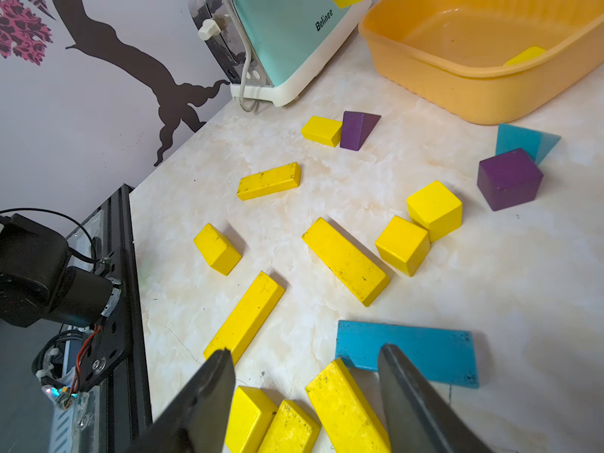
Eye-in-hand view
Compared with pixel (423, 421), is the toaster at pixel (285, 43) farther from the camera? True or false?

True

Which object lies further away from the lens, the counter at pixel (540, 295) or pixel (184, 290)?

That's pixel (184, 290).

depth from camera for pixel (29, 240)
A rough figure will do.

About 28 centimeters.

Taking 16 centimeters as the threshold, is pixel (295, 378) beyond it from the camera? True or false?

True

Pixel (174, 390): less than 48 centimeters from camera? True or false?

True

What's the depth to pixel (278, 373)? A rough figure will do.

The depth is 22 centimeters.

